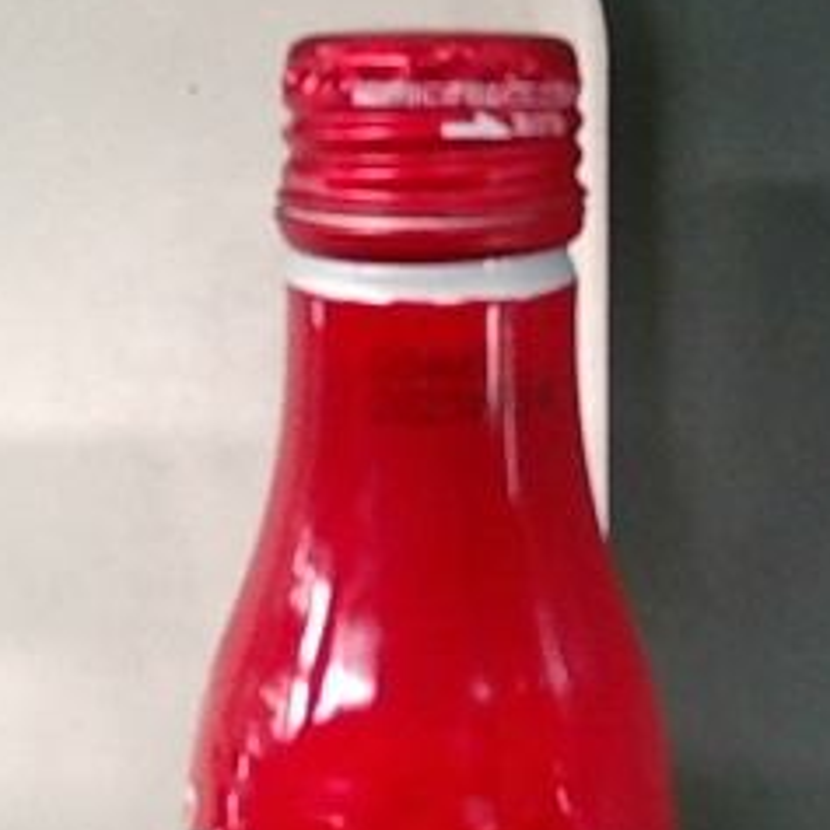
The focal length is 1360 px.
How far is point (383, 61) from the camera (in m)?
0.111
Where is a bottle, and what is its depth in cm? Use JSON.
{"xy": [432, 772], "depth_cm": 11.6}
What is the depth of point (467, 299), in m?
0.114
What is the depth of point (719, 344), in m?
0.204
